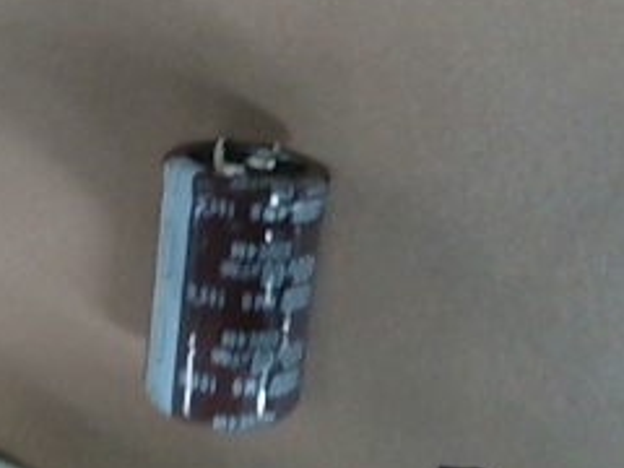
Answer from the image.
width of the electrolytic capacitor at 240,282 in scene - 28 mm
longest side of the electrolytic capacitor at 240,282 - 53 mm
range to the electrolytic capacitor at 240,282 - 174 mm
